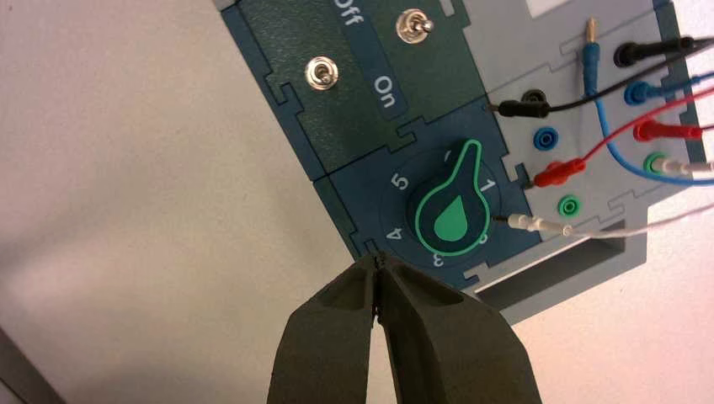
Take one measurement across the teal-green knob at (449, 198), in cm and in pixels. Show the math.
True size ≈ 3.9 cm
Endpoints: (409, 203), (483, 195)
Size in the image = sqrt((483 - 409)^2 + (203 - 195)^2) = 74 px
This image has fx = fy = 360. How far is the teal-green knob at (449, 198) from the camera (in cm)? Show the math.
Distance = focal length * true size / size in the image = 360 * 3.9 / 74 = 19.0 cm
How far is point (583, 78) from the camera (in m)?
0.20
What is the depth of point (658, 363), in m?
0.35
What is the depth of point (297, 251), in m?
0.31
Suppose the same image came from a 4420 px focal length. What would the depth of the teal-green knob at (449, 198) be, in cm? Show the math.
Distance = focal length * true size / size in the image = 4420 * 3.9 / 74 = 232.9 cm
